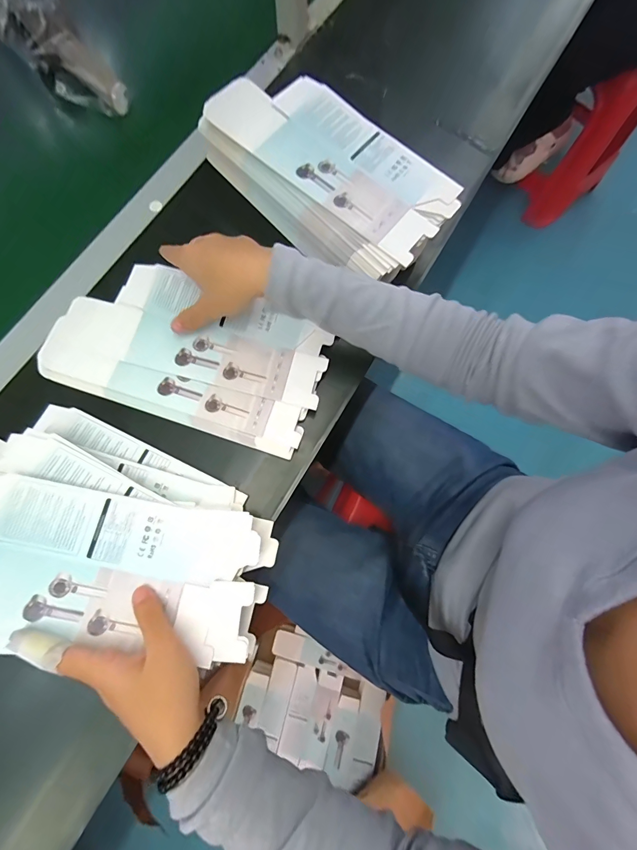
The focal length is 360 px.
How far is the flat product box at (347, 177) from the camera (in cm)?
37.9
